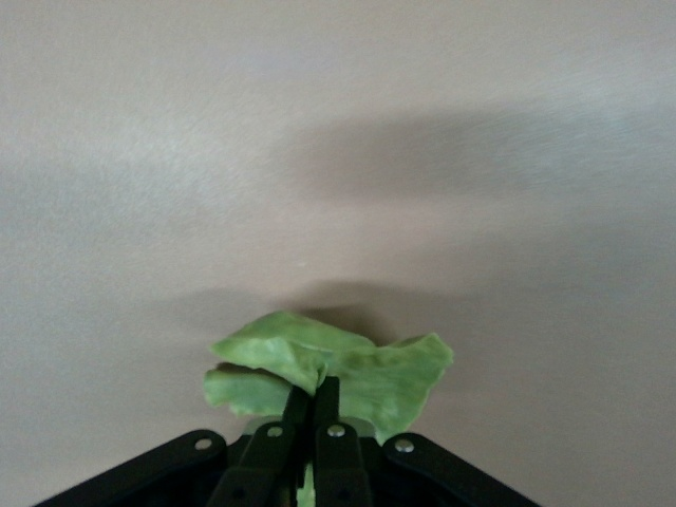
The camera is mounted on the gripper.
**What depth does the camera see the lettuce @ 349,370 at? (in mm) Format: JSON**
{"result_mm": 158}

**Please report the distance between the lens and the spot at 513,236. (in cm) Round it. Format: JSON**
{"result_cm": 16}

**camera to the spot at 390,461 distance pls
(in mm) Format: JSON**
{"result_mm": 107}

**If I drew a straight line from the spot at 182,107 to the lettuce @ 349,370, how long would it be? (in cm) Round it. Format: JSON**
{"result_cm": 12}

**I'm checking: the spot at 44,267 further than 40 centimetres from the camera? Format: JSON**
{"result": false}

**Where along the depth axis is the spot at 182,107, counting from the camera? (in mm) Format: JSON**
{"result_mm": 149}

